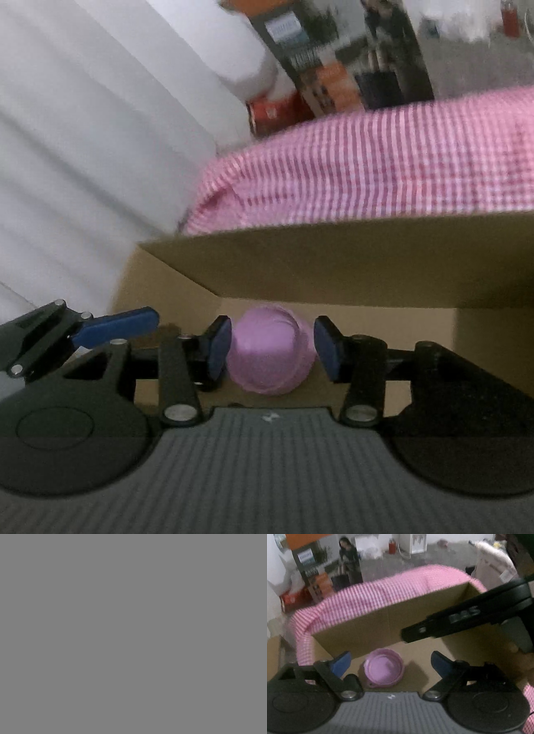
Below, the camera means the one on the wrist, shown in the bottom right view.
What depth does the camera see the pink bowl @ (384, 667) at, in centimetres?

The pink bowl @ (384, 667) has a depth from the camera of 26 cm.

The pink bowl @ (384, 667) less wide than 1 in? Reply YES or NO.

NO

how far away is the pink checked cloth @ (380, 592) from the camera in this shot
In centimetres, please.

The pink checked cloth @ (380, 592) has a depth from the camera of 36 cm.

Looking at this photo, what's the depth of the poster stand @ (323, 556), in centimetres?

In camera coordinates, the poster stand @ (323, 556) has a depth of 80 cm.

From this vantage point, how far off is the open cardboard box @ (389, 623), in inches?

The estimated depth of the open cardboard box @ (389, 623) from the camera is 10 in.

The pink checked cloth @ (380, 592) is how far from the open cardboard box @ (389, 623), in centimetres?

Taking depth into account, the open cardboard box @ (389, 623) and the pink checked cloth @ (380, 592) are 14 cm apart.

